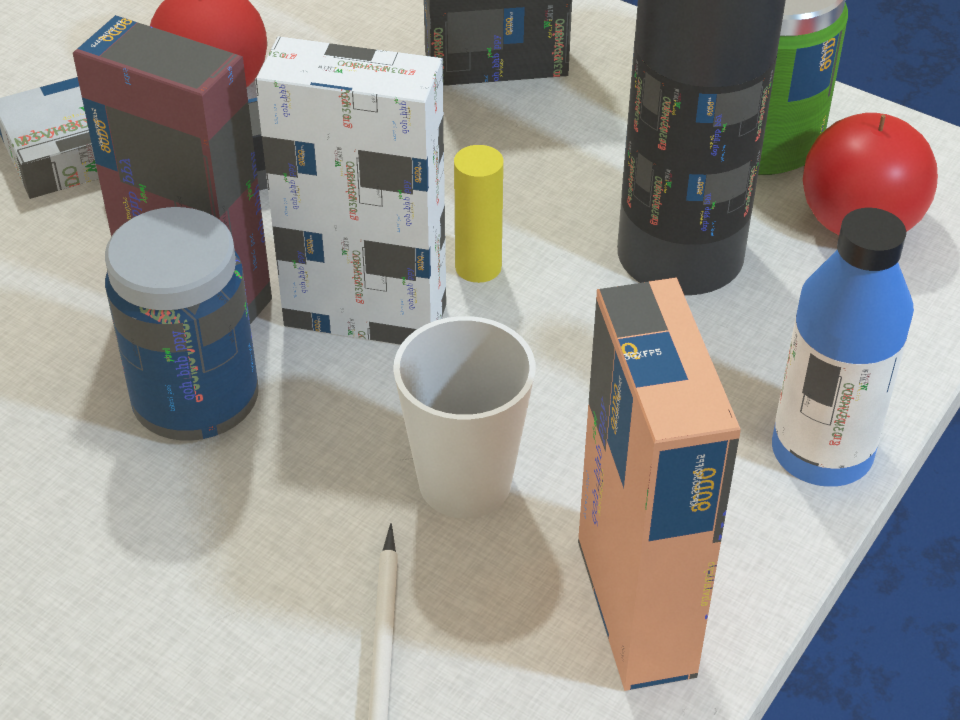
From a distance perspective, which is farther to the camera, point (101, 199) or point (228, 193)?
point (101, 199)

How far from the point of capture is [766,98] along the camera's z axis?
2.931 ft

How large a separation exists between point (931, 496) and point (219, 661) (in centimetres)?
139.1

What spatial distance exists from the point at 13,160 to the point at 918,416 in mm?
569

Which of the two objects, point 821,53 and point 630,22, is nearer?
point 821,53

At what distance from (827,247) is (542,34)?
0.781ft

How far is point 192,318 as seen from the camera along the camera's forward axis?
0.826 m

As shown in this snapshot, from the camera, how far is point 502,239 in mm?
1006

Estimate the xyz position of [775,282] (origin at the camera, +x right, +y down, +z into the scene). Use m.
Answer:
(0.173, -0.045, 0.981)

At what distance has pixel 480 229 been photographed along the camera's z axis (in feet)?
3.117

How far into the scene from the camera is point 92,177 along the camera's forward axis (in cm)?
104.0

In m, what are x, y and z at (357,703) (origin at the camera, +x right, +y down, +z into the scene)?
(-0.057, 0.161, 0.784)

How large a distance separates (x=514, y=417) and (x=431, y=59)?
0.186 meters

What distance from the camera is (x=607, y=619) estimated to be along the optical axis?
803 millimetres

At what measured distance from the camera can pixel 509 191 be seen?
103.7 centimetres

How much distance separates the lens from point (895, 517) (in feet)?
6.550

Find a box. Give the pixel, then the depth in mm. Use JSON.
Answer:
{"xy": [174, 135], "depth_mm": 853}

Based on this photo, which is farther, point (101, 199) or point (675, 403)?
point (101, 199)
